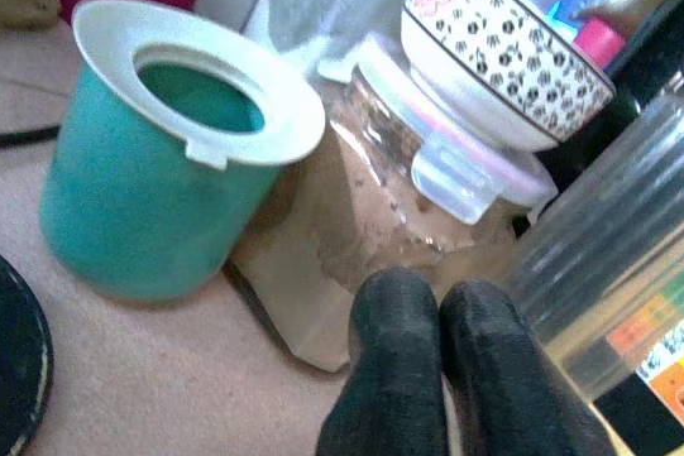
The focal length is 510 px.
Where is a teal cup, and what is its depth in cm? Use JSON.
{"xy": [142, 192], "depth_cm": 18.2}
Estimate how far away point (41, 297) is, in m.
0.20
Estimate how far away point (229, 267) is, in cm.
27.0
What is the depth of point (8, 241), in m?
0.20
